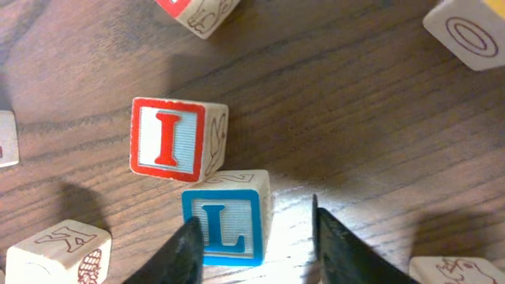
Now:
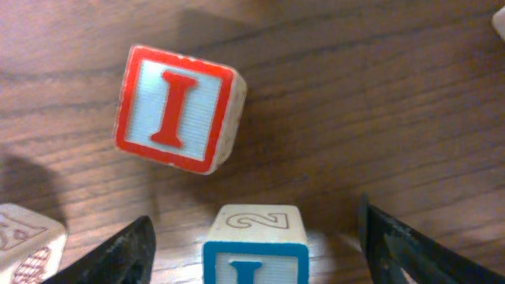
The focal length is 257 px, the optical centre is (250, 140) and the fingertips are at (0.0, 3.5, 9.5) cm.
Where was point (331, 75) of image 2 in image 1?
[294, 88]
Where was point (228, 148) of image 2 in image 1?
[217, 159]
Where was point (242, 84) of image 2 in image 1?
[219, 109]
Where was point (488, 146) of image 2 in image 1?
[435, 130]
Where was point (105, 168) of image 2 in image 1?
[132, 185]
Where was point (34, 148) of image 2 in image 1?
[80, 176]
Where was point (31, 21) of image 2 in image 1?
[65, 82]
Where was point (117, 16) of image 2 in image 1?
[124, 68]
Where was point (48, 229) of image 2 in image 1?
[97, 235]
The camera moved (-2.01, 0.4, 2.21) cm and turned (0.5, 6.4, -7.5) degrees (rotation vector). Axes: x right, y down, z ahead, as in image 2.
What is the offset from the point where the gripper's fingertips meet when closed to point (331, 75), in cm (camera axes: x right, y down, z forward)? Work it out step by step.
Same point in image 1: (294, 88)
Lens distortion: small
Corrected for the turn = (294, 88) rotated by (-0.5, -6.4, 7.5) degrees = (271, 95)
Shift in x = 271 − 331 = -60 px
Pixels from centre = 271 − 250 = 21 px
Depth = (focal length × move right − pixels from centre × move ahead) ÷ shift = (257 × (-2.01) − 21 × 2.21) ÷ (-60) = (-516.57 − 46.41) ÷ (-60) = -562.98 ÷ (-60) = 9.4 cm
Right of the camera = (x − centre x) × depth ÷ focal length = (331 − 250) × 9.4 ÷ 257 = 3.0 cm
Down from the camera = (y − centre y) × depth ÷ focal length = (75 − 140) × 9.4 ÷ 257 = -2.4 cm
Offset = (right, down, depth) − fingertips = (3.0, -2.4, 9.4) − (0.0, 3.5, 9.5) = (3.0, -5.9, -0.1) cm
Between the fingers? no
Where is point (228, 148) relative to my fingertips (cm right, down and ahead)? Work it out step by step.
Same point in image 1: (217, 159)
Lens distortion: small
Corrected for the turn = (217, 159) rotated by (-0.5, -6.4, 7.5) degrees = (185, 155)
Shift in x = 185 − 228 = -43 px
Pixels from centre = 185 − 250 = -65 px
Depth = (focal length × move right − pixels from centre × move ahead) ÷ shift = (257 × (-2.01) − (-65) × 2.21) ÷ (-43) = (-516.57 − (-143.65)) ÷ (-43) = -372.92 ÷ (-43) = 8.7 cm
Right of the camera = (x − centre x) × depth ÷ focal length = (228 − 250) × 8.7 ÷ 257 = -0.7 cm
Down from the camera = (y − centre y) × depth ÷ focal length = (148 − 140) × 8.7 ÷ 257 = 0.3 cm
Offset = (right, down, depth) − fingertips = (-0.7, 0.3, 8.7) − (0.0, 3.5, 9.5) = (-0.7, -3.2, -0.8) cm
Between the fingers? no
